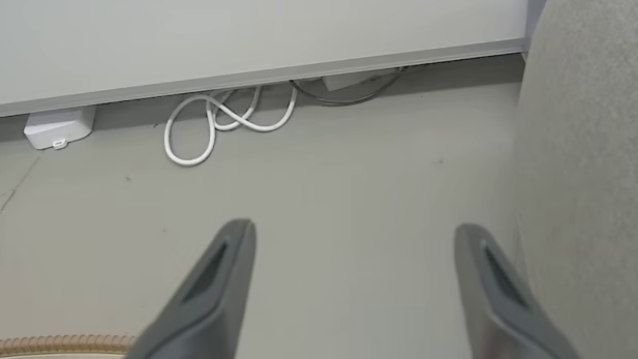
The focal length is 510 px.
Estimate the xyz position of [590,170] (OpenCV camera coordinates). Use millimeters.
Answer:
(124, -5, 221)

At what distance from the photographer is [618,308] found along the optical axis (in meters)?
0.186

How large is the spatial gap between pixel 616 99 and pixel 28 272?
26.19 inches

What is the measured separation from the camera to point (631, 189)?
18.6 centimetres

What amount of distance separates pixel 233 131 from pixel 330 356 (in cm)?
39.1

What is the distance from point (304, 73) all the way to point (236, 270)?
63.7 cm

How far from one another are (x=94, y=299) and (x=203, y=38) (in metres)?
0.349

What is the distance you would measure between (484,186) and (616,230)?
404 millimetres

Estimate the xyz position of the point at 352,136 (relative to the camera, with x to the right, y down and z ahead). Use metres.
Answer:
(0.046, -0.060, 0.699)

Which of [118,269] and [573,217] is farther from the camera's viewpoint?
[118,269]

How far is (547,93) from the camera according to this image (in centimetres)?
29.2

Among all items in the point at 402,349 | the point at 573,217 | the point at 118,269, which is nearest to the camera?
the point at 573,217

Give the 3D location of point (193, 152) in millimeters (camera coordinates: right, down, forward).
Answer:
(-178, -38, 743)

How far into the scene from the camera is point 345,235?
1.905ft

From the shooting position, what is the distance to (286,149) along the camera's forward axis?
2.320 ft

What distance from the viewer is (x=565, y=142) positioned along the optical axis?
0.838ft

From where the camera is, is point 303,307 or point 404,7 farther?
point 404,7

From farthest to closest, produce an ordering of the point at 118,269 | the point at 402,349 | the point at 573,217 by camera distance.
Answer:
the point at 118,269 → the point at 402,349 → the point at 573,217

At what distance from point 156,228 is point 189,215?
0.044 metres

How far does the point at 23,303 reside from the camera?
606mm

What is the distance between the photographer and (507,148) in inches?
24.63

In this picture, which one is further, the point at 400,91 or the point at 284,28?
the point at 400,91

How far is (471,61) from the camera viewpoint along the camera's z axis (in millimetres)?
766
